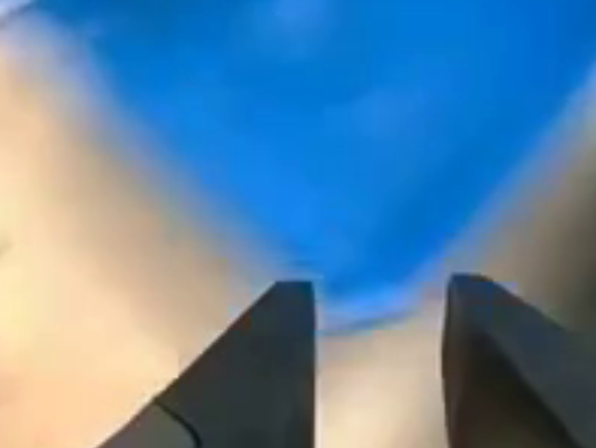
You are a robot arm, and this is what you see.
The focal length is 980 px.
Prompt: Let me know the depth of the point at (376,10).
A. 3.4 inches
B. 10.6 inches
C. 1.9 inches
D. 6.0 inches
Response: B

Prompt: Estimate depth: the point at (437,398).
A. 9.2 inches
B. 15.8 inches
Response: B

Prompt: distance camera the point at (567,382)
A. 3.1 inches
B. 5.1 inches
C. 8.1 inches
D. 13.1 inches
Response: A

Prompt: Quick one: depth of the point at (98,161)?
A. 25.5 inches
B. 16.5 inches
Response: B

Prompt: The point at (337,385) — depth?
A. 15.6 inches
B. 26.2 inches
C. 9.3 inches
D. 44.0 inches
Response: A

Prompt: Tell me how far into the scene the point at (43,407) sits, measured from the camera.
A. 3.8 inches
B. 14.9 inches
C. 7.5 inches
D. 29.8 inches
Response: B

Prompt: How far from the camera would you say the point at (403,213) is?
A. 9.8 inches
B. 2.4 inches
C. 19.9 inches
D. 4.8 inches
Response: A

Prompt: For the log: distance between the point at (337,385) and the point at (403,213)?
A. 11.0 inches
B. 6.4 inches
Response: B

